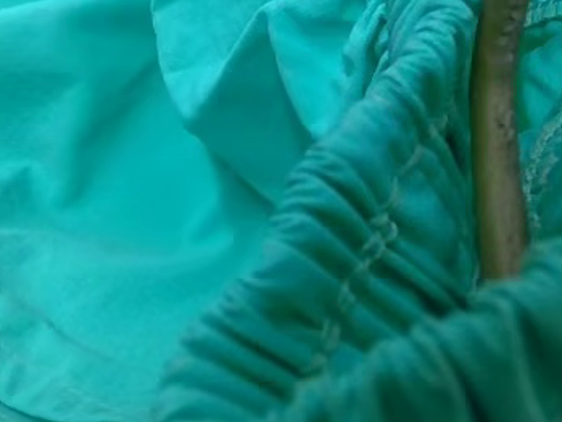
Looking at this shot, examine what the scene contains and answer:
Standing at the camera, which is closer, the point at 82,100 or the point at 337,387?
the point at 337,387

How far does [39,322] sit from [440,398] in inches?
4.29

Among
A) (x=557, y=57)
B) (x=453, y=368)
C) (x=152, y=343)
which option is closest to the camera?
(x=453, y=368)

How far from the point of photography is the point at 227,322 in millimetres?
83

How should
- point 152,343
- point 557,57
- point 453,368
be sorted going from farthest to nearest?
point 152,343, point 557,57, point 453,368

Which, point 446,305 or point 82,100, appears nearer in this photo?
point 446,305

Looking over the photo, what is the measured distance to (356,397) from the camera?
6.8cm

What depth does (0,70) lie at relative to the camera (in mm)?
161

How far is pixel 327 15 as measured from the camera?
0.11 metres

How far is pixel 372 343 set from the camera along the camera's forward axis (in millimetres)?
82

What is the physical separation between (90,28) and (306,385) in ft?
0.41

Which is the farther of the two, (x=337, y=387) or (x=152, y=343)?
(x=152, y=343)

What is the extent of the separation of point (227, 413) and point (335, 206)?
28 millimetres

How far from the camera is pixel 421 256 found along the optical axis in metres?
0.08

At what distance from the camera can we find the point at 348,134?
0.08 metres

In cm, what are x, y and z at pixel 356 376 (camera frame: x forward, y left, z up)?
(7.0, -0.8, -1.8)

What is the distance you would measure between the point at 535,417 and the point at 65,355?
110 mm

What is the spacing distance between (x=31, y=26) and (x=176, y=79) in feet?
0.17

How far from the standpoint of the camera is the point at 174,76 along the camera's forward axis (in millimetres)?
137

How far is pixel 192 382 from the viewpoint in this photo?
0.265 feet

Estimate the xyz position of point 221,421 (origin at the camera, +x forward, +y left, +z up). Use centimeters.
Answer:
(7.7, 0.7, -2.4)

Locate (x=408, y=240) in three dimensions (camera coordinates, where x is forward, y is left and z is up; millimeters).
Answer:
(82, -17, -4)

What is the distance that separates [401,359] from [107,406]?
90 mm
